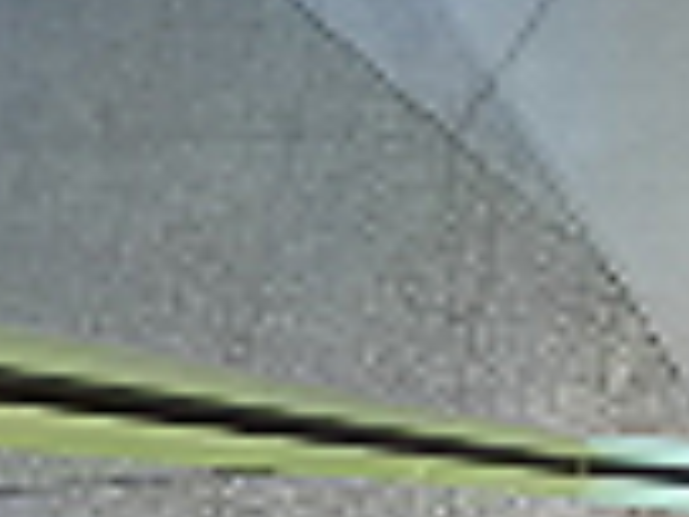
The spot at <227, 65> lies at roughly 66.3 in from the camera.
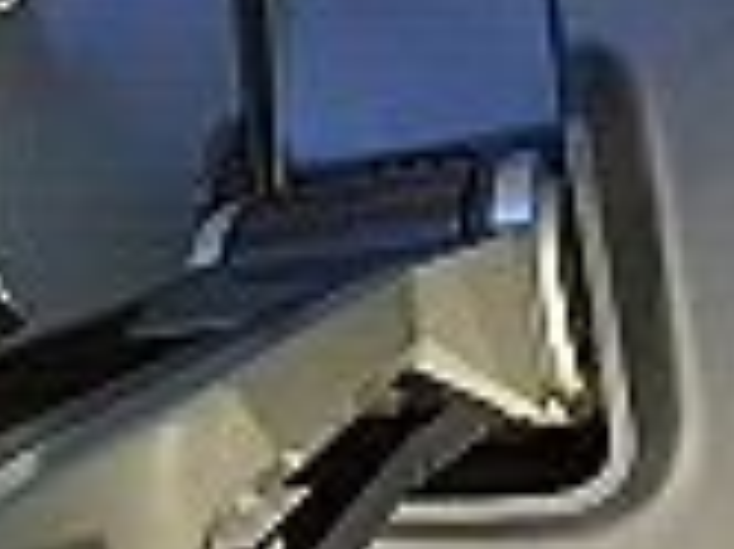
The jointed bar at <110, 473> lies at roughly 5.5 in from the camera.
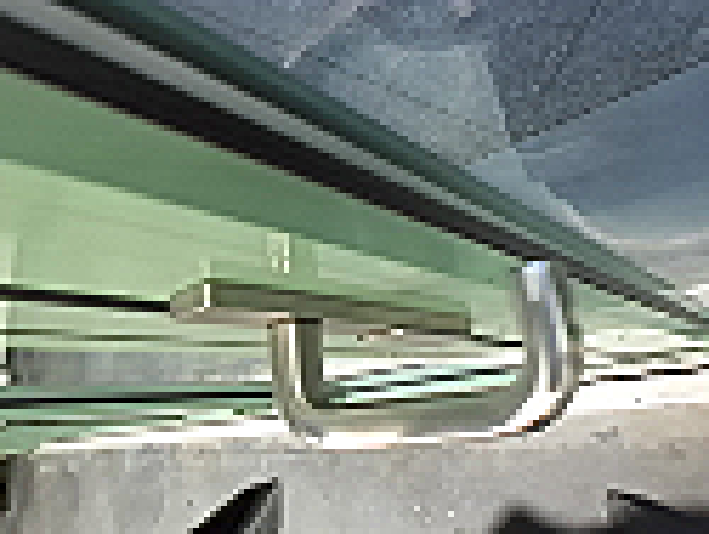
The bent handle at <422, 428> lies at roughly 6.7 in from the camera.
